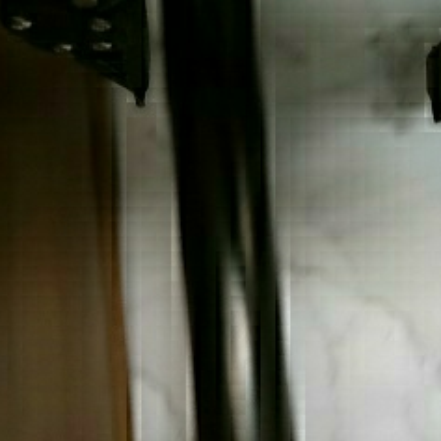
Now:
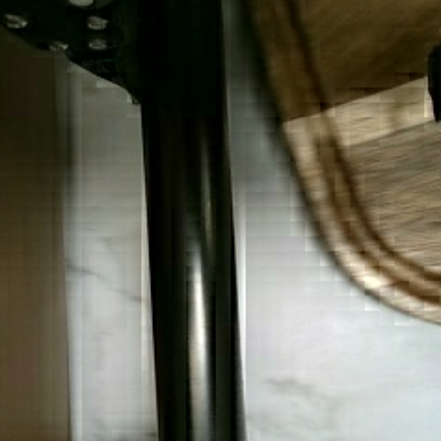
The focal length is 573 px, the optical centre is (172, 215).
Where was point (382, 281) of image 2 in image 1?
out of view
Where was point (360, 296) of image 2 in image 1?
out of view
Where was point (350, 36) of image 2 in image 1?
out of view
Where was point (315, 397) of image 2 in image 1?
out of view
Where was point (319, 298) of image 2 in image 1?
out of view
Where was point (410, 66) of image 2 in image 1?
out of view
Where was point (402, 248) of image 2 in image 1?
out of view
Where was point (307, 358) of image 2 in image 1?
out of view
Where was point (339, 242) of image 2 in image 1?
out of view
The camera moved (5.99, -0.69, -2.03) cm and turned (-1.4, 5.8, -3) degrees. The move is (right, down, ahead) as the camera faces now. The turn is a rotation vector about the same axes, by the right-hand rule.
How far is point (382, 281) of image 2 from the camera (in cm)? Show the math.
In image 1: out of view, so can't triangulate
Depth by eye: about 19.4 cm
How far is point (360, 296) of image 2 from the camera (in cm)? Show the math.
In image 1: out of view, so can't triangulate
Depth by eye: about 21.1 cm
